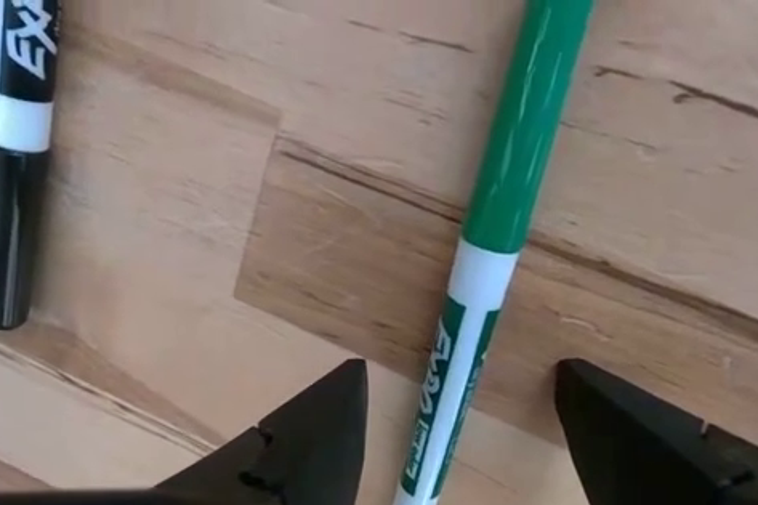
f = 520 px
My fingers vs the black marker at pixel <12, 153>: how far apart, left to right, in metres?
Left: 0.088 m

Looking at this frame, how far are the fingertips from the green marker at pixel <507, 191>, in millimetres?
42 mm

